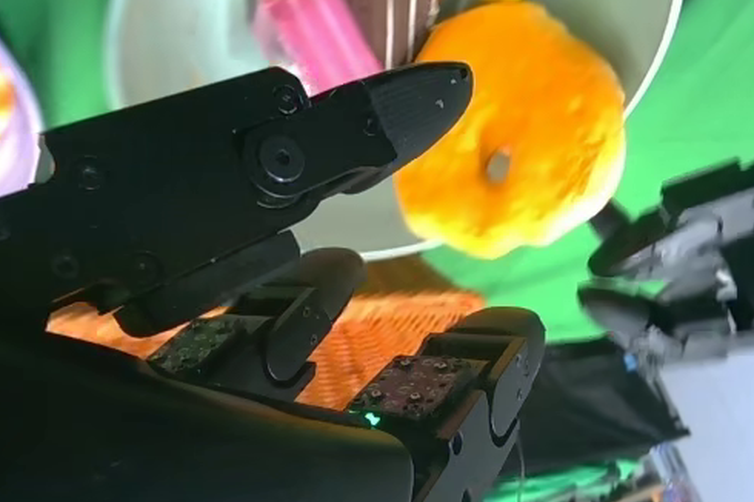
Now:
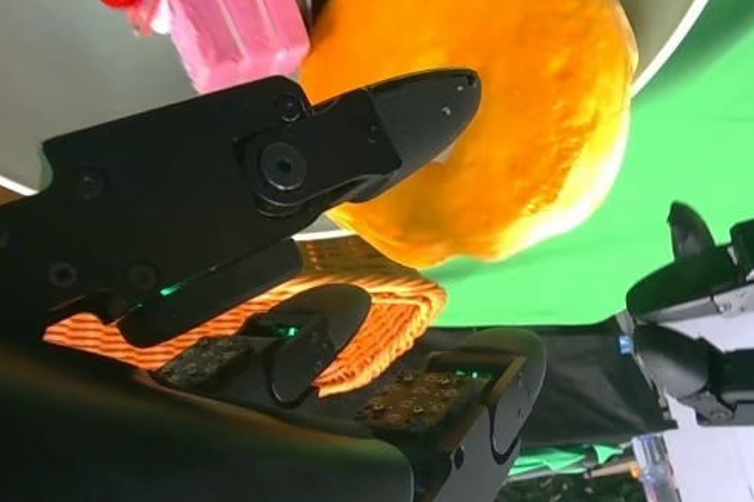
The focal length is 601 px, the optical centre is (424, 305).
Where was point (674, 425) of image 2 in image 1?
[687, 433]
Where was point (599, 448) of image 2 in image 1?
[620, 463]
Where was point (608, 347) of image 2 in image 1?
[615, 365]
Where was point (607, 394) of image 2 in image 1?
[620, 410]
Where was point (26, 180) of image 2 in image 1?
hidden
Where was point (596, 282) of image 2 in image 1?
hidden
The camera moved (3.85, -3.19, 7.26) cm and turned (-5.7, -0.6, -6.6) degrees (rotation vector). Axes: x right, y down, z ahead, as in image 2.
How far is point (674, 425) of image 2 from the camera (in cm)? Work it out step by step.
In image 1: (687, 433)
Lens distortion: small
With the camera's turn undone = (687, 433) rotated by (5.7, 0.6, 6.6) degrees = (677, 401)
Disparity in y = 401 - 425 = -24 px
Pixels from centre = 401 - 305 = 96 px
Depth = (focal length · move down - pixels from centre · move ahead) / disparity = (601 · (-3.19) - 96 · 7.26) / (-24) = (-1917.19 - 696.96) / (-24) = -2614.15 / (-24) = 108.9 cm
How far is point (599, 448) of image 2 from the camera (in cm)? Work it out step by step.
In image 1: (620, 463)
Lens distortion: small
With the camera's turn undone = (620, 463) rotated by (5.7, 0.6, 6.6) degrees = (607, 422)
Disparity in y = 422 - 448 = -26 px
Pixels from centre = 422 - 305 = 117 px
Depth = (focal length · move down - pixels from centre · move ahead) / disparity = (601 · (-3.19) - 117 · 7.26) / (-26) = (-1917.19 - 849.42) / (-26) = -2766.61 / (-26) = 106.4 cm
